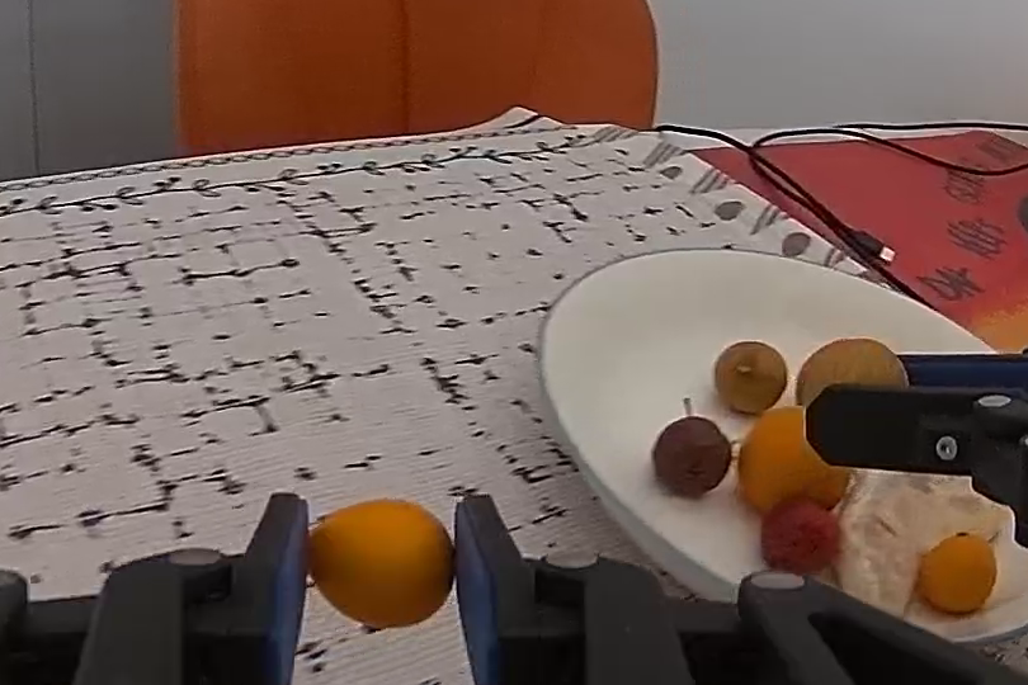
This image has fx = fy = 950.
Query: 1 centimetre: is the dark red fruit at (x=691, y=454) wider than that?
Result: yes
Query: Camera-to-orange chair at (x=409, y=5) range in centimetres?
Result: 80.4 centimetres
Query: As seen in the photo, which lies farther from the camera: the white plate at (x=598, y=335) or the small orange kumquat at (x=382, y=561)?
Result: the white plate
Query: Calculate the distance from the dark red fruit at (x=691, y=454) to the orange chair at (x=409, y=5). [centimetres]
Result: 61.2 centimetres
